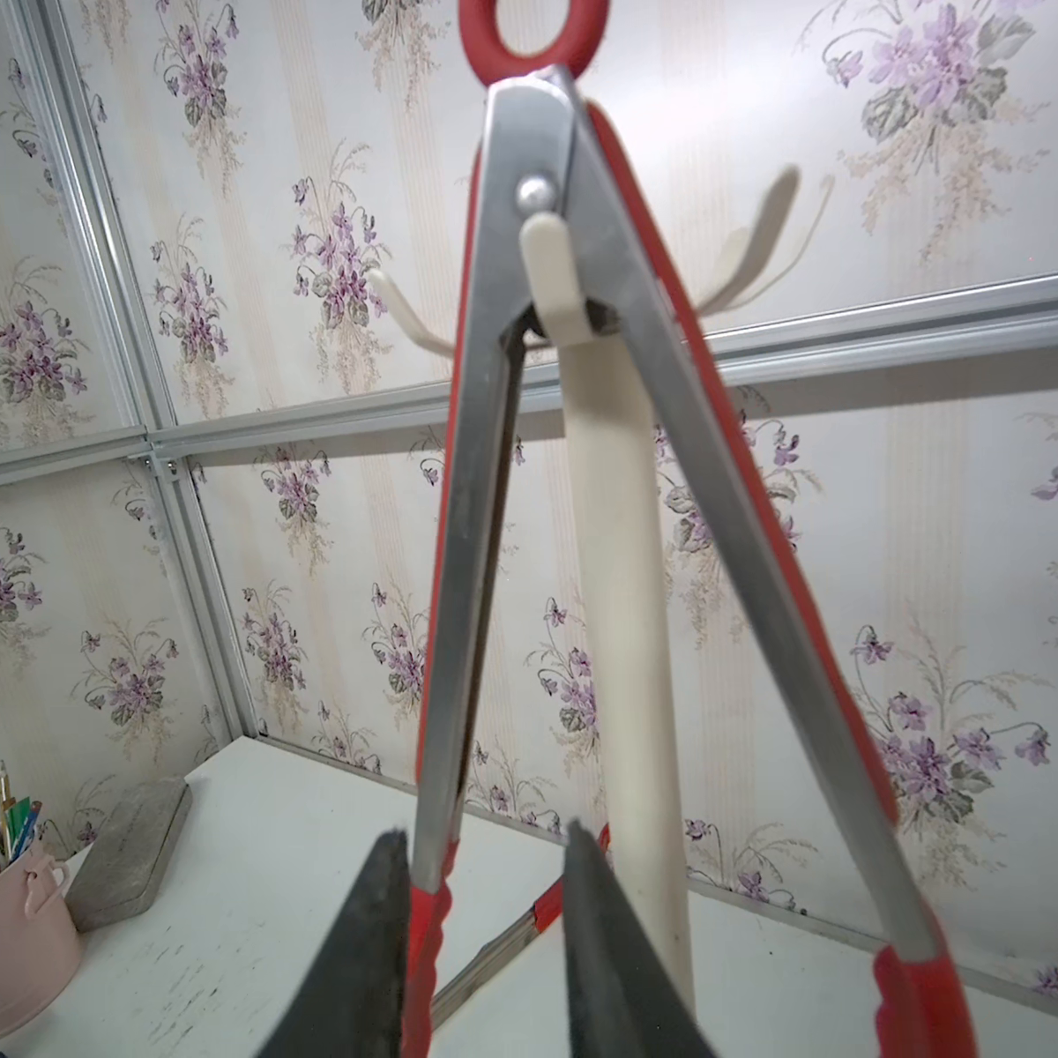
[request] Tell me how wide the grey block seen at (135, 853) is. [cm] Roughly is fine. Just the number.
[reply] 8
